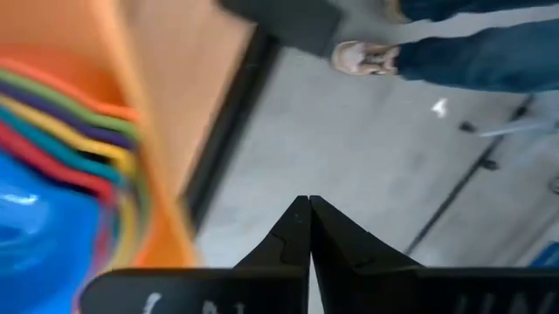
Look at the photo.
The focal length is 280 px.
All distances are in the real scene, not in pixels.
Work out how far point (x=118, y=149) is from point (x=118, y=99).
2.3 centimetres.
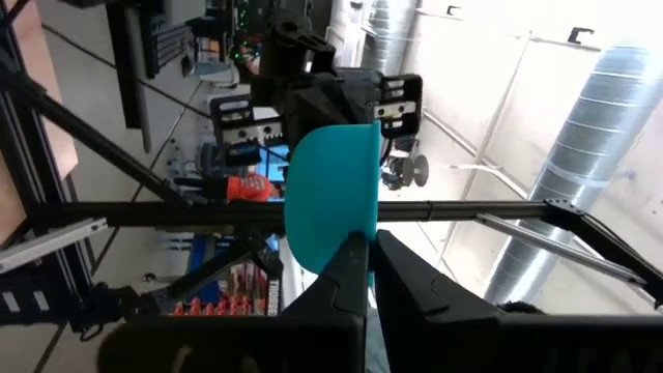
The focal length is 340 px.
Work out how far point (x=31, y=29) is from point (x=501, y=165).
285.0 centimetres.
